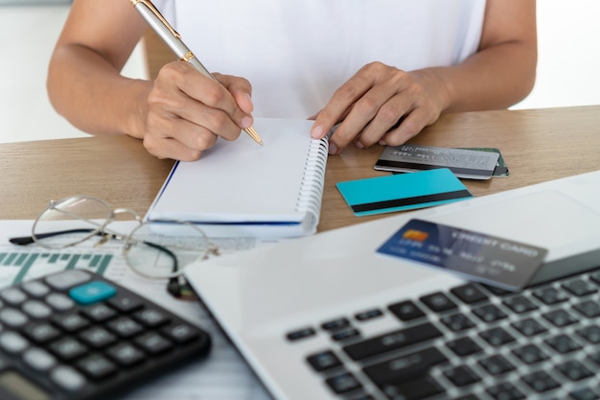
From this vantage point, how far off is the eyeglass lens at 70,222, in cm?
Looks like 71cm.
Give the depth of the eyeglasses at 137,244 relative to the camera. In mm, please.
The camera is 685mm from the eyeglasses at 137,244.
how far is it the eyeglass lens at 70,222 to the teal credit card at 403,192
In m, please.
Estimated: 0.22m.
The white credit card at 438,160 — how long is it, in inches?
3in.
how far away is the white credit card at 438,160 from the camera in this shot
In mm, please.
The white credit card at 438,160 sits about 804mm away.
